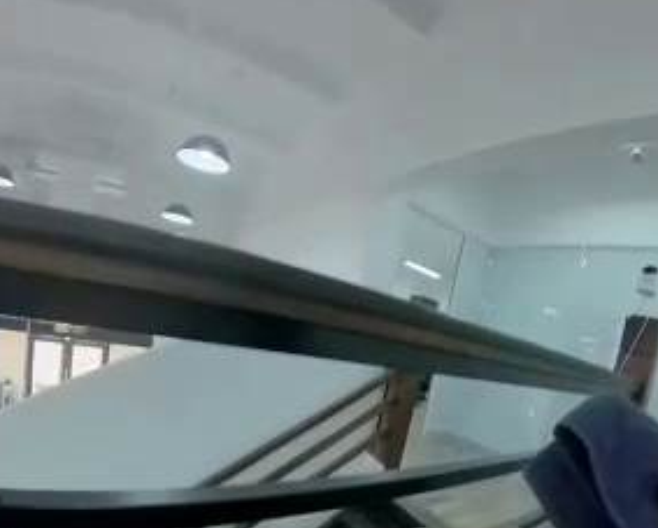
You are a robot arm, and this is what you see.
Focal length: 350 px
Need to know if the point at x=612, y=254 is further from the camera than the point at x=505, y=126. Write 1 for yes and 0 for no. 1
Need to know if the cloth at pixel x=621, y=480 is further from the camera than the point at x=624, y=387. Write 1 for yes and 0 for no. 0
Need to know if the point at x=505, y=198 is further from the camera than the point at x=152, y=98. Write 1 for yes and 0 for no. 0
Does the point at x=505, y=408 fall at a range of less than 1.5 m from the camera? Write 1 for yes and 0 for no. 0
